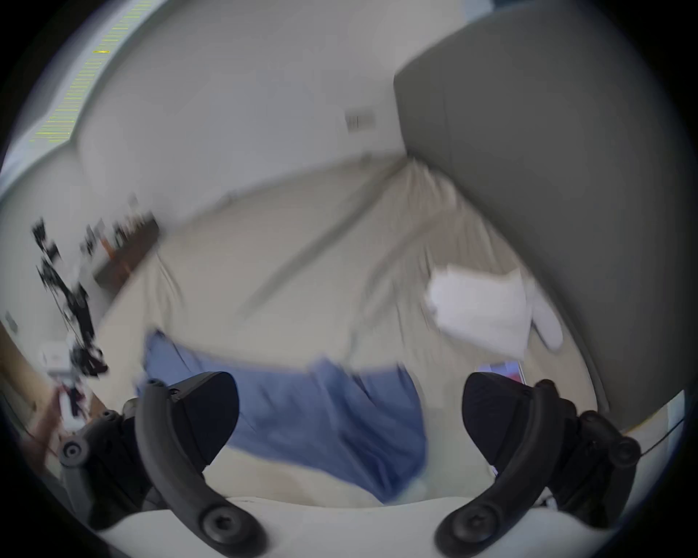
| the point at (x=418, y=148) distance from lens | 805mm |
| the point at (x=460, y=365) range from camera | 263mm |
| depth reading for the point at (x=280, y=422) | 247mm |
